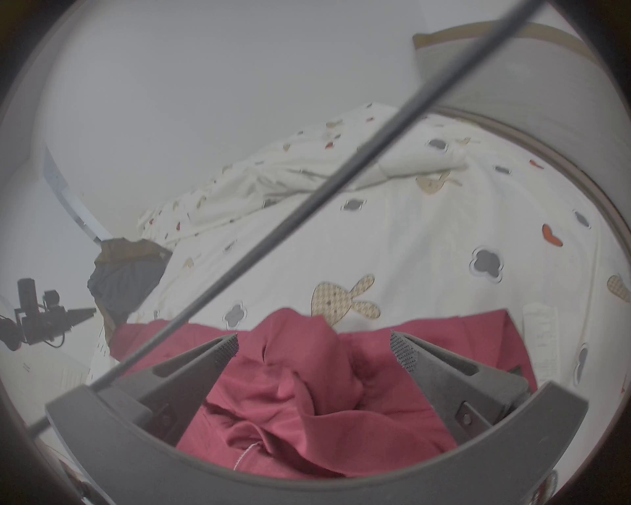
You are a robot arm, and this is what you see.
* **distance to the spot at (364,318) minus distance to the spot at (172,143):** -21 in
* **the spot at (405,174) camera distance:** 11 in
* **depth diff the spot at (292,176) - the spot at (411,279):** 8 in
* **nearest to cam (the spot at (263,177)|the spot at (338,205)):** the spot at (338,205)
